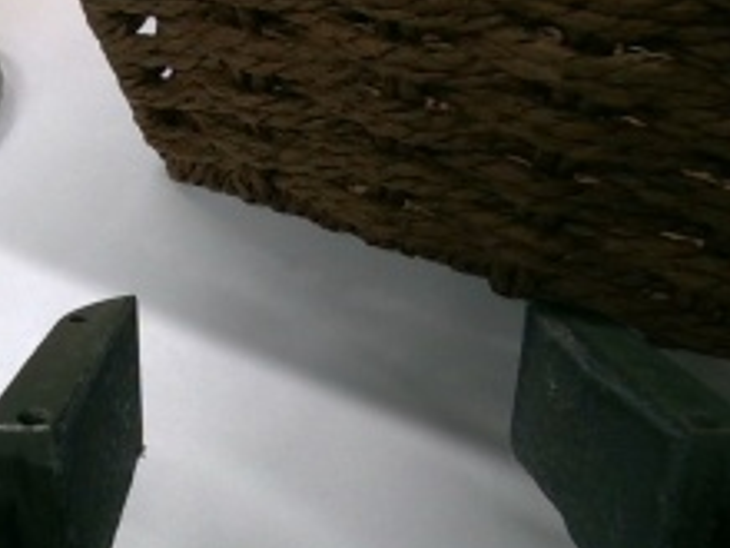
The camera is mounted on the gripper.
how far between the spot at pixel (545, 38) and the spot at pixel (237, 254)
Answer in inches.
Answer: 3.0 inches
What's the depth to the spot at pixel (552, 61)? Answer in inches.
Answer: 3.9 inches
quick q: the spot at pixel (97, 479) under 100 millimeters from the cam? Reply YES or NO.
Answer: YES
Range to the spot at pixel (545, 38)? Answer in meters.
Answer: 0.098 meters
